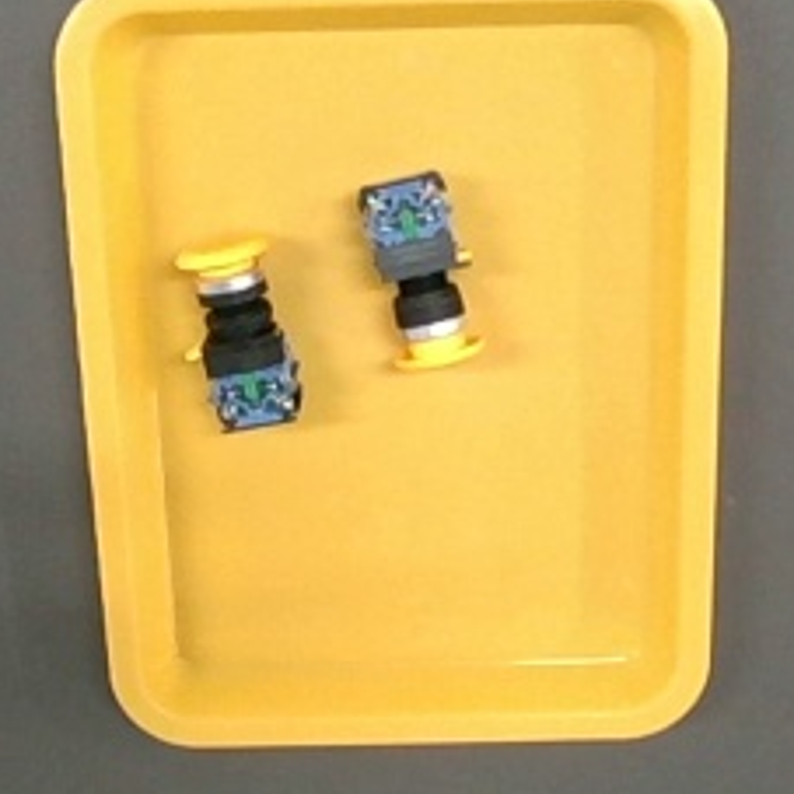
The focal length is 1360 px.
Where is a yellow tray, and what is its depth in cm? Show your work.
Position in the image: (463, 554)
Endpoints: (83, 364), (719, 346)
Apparent size = sqrt((719 - 83)^2 + (364 - 346)^2) = 636 px
Real size: about 26.6 cm
Depth = focal length * real size / apparent size = 1360 * 26.6 / 636 = 56.9 cm
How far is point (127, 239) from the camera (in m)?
0.568
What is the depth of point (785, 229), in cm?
57.7
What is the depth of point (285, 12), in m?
0.536
